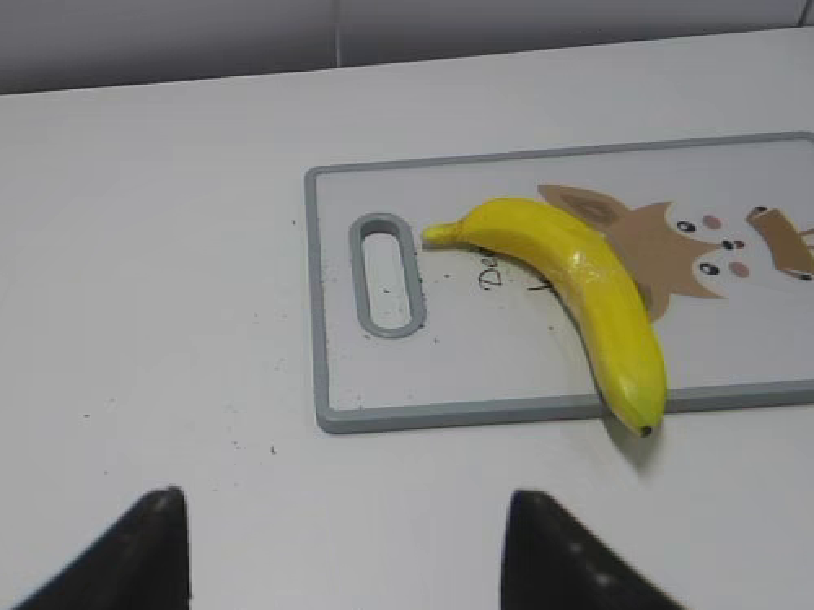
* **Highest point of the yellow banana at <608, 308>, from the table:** 3.7 cm.
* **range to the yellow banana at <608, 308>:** 42.9 cm.
